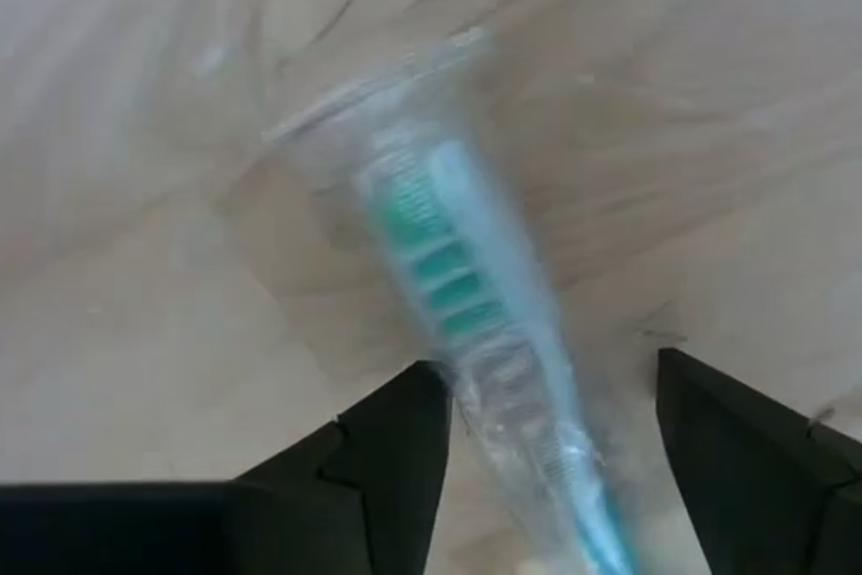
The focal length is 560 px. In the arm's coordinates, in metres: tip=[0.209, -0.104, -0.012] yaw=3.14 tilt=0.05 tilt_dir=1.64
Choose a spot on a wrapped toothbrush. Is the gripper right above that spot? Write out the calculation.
Wrapped toothbrush: at (461, 302)
Where the gripper would land: (552, 368)
Offset right in the image: about -0.018 m
Offset up in the image: about 0.015 m
Image right, in the arm's axes = (cos(yaw), sin(yaw)) = (cos(3.14), sin(3.14)) = (-1.000, 0.002)
Image up, in the arm's axes = (-sin(yaw), cos(yaw)) = (-0.002, -1.000)
Move = offset right * image right + offset up * image up = -0.018 * (-1.000, 0.002) + 0.015 * (-0.002, -1.000) = (0.018, -0.015) m
Goal = tip + move = (0.209, -0.104) + (0.018, -0.015) = (0.227, -0.119) m
Distance to move = sqrt(0.018^2 + (-0.015)^2) = 0.023 m
Lined up (within 0.02 m)? 0.023 >= 0.02, so no
